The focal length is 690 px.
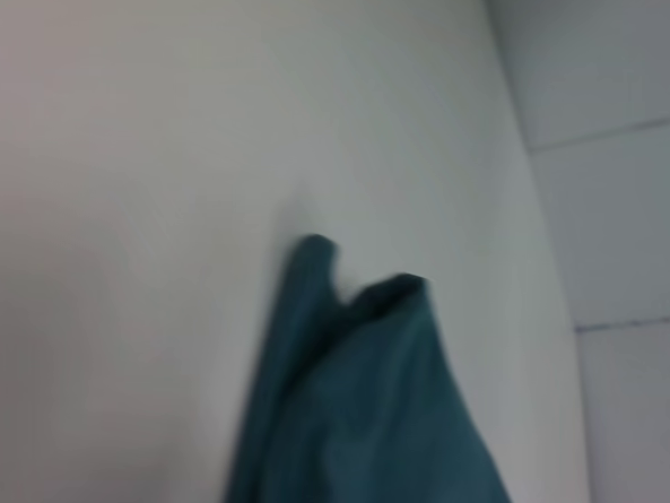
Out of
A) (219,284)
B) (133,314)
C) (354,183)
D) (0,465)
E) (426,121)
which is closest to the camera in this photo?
(0,465)

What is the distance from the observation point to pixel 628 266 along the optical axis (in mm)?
1109

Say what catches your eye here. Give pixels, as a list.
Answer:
- shirt (357, 415)

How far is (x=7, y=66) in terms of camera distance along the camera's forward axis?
0.489 ft

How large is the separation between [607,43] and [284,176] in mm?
782

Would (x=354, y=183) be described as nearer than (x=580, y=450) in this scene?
Yes

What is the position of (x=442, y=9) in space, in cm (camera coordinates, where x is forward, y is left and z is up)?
(63.1, -9.7, 22.0)

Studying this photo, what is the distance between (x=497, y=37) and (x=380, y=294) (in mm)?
758

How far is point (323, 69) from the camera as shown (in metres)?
0.326

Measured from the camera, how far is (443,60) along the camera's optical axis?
59.2 centimetres

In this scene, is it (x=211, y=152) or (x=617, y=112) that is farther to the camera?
(x=617, y=112)

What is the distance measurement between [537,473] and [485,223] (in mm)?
238

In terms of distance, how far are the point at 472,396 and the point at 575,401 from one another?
627 millimetres

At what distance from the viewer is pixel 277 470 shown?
215 millimetres

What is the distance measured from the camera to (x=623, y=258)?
1102 mm

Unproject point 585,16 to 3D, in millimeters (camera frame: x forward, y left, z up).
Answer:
(893, -321, 301)

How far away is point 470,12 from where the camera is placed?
2.583 feet

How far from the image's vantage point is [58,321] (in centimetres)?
14.9
